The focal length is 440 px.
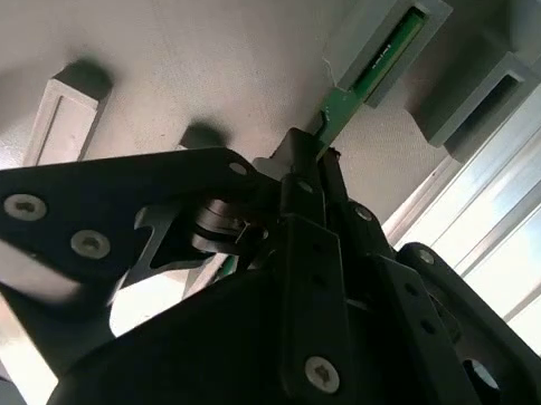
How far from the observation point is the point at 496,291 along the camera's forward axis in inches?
8.46

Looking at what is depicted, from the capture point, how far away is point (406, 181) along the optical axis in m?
0.176

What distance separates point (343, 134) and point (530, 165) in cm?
7.9

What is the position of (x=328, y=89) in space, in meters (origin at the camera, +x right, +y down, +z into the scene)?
(0.020, -0.040, 0.155)

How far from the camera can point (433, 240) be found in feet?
0.655

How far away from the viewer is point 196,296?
0.080 metres

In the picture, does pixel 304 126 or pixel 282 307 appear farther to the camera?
pixel 304 126

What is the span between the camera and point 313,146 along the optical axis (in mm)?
150

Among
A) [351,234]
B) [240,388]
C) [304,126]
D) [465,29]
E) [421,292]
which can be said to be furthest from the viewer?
[304,126]

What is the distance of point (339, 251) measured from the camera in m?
0.098

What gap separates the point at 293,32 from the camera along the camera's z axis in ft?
0.473

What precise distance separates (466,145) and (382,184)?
44 mm

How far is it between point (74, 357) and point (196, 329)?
0.062 ft

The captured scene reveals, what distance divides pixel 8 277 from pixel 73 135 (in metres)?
0.100

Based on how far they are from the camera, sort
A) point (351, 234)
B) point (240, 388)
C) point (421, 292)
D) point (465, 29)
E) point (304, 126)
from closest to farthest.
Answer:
1. point (240, 388)
2. point (421, 292)
3. point (351, 234)
4. point (465, 29)
5. point (304, 126)

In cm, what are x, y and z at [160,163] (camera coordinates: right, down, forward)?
(-2.6, -0.9, 10.4)

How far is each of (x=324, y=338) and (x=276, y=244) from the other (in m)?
0.028

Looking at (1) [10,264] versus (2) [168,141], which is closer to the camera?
(1) [10,264]

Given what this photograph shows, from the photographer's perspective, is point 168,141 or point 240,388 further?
point 168,141

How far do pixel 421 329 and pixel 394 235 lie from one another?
118mm

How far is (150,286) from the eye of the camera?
0.224 metres

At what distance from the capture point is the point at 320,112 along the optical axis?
0.159m

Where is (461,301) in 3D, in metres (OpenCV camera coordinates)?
(0.048, 0.025, 0.111)
